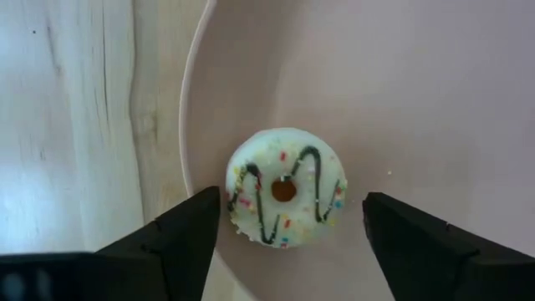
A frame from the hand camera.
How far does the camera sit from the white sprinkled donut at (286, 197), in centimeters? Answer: Approximately 9.2cm.
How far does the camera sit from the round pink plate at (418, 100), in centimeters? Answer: Approximately 10.2cm.
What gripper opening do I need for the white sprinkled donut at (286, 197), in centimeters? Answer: Approximately 4.1cm.
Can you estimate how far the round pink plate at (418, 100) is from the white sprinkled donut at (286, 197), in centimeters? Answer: Approximately 6.3cm.
